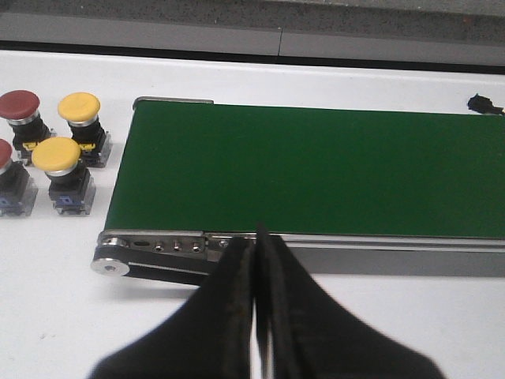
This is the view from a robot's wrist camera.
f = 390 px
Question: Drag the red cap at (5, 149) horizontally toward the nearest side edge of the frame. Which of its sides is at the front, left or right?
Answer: Left.

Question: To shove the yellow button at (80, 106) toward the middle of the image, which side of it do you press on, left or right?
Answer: Left.

